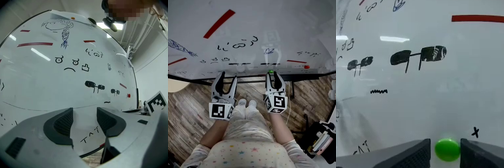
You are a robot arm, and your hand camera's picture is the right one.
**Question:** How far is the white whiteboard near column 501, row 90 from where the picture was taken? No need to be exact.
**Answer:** 85 mm

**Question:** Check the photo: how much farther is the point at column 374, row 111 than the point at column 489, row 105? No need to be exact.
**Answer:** 65 mm

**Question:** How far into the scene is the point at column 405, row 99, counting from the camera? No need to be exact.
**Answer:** 133 mm

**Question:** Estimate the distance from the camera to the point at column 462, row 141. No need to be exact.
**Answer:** 87 mm

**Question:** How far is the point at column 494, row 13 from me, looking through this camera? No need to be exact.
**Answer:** 94 mm

